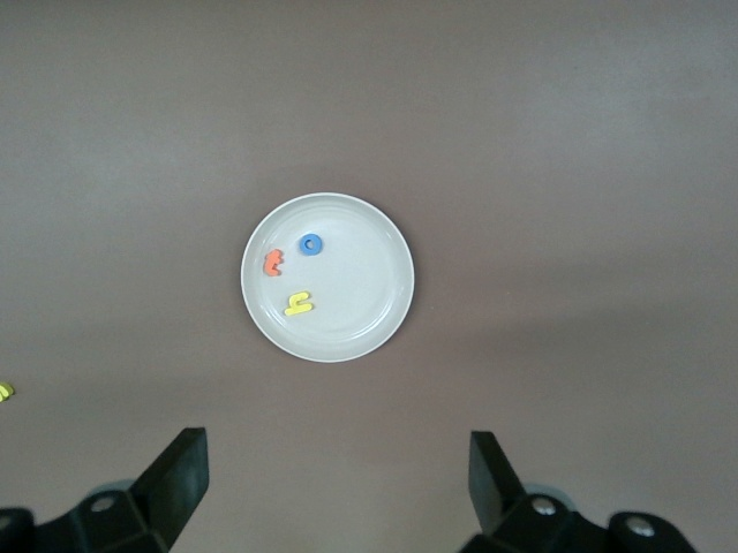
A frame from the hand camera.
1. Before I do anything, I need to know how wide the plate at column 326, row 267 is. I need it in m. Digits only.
0.198
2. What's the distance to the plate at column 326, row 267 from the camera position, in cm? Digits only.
53.0
